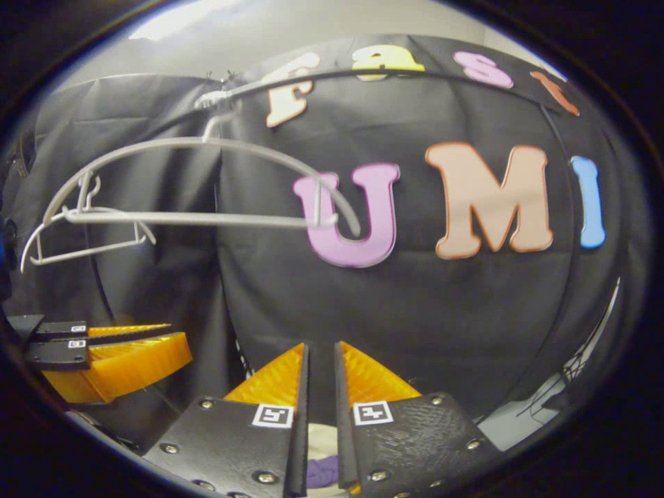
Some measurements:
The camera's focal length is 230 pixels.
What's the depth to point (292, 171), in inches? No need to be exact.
Approximately 25 inches.

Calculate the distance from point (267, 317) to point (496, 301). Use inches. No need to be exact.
About 28 inches apart.

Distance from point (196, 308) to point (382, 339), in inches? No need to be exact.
It comes to 24 inches.

